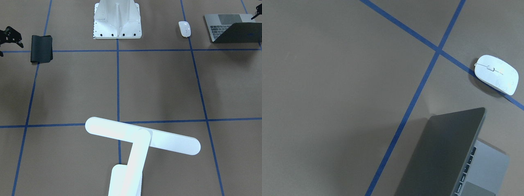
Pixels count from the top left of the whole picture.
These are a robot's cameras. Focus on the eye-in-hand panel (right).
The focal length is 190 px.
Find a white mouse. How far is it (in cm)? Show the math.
Position in the image: (496, 74)
Edge pixels: (476, 61), (517, 85)
Apparent span = √((517 - 476)² + (85 - 61)²) = 48 px
Physical span ≈ 10.3 cm
Depth = focal length · physical span / apparent span = 190 · 10.3 / 48 = 40.8 cm
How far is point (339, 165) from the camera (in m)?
0.32
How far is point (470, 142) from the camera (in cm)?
16.9
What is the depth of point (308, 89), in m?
0.30
